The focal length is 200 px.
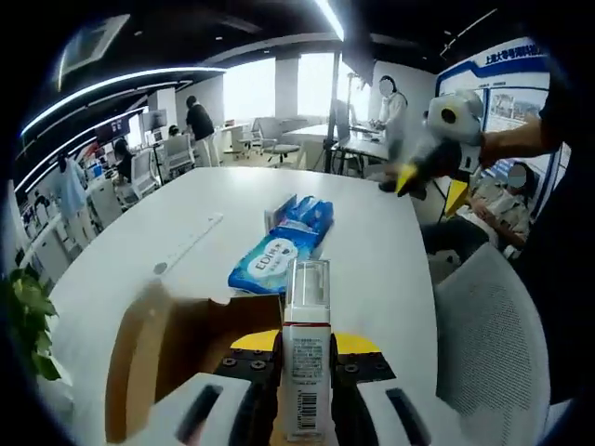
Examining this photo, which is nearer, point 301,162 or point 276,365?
point 276,365

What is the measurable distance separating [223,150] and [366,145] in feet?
12.853

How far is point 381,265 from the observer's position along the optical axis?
0.394 meters

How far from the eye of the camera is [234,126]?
3.524 meters

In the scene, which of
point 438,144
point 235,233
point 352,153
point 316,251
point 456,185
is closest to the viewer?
point 456,185

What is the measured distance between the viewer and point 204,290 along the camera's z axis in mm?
337

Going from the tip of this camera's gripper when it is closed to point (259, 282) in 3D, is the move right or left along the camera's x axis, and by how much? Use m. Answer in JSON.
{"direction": "left", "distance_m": 0.074}

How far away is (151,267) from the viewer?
37.3 cm

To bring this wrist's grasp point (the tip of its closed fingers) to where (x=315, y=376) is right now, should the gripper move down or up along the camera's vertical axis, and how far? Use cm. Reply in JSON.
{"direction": "down", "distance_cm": 2.1}

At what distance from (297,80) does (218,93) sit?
2079mm

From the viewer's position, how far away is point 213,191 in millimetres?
687

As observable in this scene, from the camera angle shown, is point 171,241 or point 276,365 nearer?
point 276,365

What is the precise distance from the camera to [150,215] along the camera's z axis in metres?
0.573

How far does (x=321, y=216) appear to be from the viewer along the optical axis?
0.450m

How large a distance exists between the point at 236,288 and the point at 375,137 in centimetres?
201.3

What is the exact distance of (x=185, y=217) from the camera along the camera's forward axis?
544mm

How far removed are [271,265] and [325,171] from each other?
34.60 inches

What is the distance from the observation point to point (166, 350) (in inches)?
6.73

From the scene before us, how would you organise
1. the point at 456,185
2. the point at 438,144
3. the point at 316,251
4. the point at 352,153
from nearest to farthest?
the point at 456,185 < the point at 438,144 < the point at 316,251 < the point at 352,153

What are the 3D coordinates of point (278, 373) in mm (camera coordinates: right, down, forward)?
(-14, 64, 80)

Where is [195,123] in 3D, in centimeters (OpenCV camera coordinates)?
(-175.2, -188.9, 230.7)

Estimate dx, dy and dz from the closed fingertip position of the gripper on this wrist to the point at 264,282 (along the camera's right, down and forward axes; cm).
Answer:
(-6.6, 1.6, 18.7)

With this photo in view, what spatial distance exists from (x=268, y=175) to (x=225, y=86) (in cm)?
489.1

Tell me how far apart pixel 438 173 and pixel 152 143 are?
3.679 meters

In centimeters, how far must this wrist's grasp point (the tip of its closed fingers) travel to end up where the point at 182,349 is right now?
21.6

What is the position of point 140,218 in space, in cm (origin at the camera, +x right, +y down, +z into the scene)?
(-64.5, -9.3, 55.7)

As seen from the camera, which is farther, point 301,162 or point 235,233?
point 301,162
